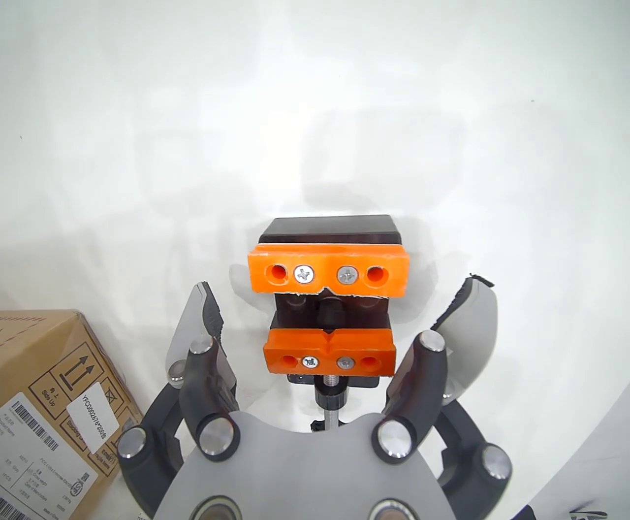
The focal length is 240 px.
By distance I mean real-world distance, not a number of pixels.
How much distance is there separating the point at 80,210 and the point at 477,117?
227 millimetres

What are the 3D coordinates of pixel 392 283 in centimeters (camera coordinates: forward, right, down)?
(8.2, 2.7, 0.7)

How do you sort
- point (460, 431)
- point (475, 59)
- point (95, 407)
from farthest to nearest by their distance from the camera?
point (95, 407)
point (475, 59)
point (460, 431)

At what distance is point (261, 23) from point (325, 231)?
9.6cm

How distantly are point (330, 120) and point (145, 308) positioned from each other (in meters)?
0.175

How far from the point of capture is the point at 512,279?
131 millimetres

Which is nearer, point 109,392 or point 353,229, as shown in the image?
point 353,229

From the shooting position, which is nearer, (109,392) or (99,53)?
(99,53)

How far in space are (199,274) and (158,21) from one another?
0.132 metres

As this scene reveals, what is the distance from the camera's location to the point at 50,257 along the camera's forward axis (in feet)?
0.540

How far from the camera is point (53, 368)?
16.0 centimetres

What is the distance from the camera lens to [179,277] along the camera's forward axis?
158mm

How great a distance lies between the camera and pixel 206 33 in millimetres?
99

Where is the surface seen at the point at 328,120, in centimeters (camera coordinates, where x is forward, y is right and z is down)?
(10.9, 0.8, -6.7)

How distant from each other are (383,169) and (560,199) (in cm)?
8.9

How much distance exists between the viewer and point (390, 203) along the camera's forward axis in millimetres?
122

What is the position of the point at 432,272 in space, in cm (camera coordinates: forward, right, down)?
(13.5, 6.9, 0.4)

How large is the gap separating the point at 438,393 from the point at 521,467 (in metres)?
0.256

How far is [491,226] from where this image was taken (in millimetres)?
120

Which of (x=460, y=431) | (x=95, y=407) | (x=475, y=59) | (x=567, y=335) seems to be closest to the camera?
(x=460, y=431)

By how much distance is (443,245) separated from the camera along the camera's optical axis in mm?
128

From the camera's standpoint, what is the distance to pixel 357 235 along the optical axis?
0.092m

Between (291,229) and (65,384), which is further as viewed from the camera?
(65,384)
